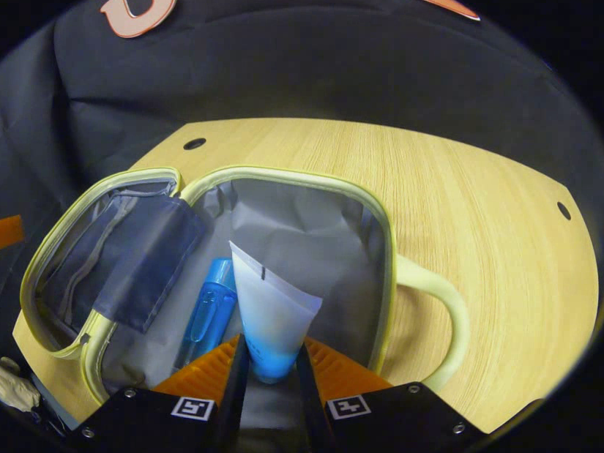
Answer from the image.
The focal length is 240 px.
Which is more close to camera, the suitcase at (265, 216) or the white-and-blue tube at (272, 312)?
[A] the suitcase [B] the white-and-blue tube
B
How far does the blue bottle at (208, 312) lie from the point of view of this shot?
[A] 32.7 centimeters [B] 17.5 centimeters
B
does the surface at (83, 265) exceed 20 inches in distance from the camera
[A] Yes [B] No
B
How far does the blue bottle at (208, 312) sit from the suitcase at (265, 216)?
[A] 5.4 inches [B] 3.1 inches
A
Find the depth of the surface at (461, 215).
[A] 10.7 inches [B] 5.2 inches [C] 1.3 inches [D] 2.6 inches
A
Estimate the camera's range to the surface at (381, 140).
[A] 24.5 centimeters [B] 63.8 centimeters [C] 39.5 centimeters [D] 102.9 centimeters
C
